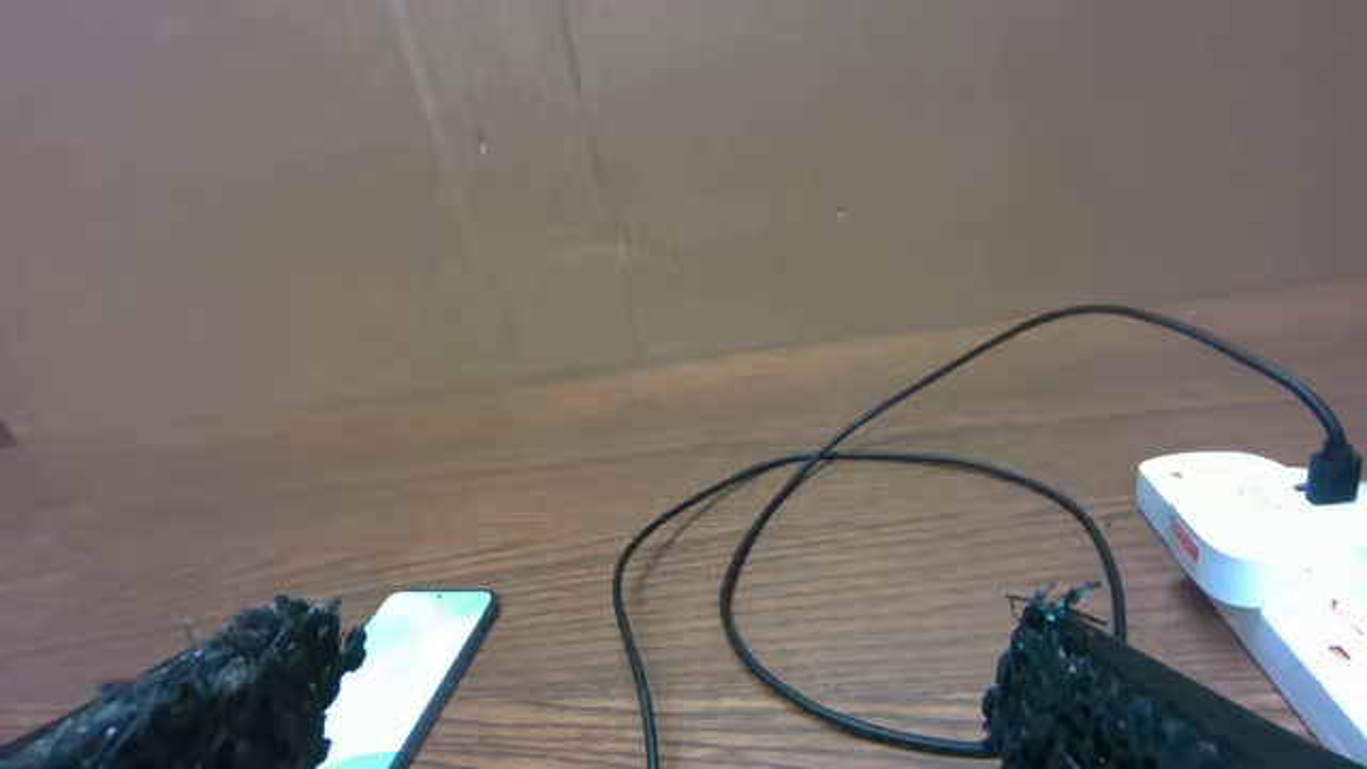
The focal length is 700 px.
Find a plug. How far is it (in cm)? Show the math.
Location: (1336, 466)
Edges: (1333, 445), (1333, 503)
Size in pixels = 503 - 445 = 58 px
Real size ≈ 2.2 cm
Depth = focal length * real size / size in pixels = 700 * 2.2 / 58 = 26.6 cm
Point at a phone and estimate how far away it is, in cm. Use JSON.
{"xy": [430, 626], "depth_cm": 38.1}
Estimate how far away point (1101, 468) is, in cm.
39.2
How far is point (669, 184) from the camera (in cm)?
59.2
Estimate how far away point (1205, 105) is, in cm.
50.0
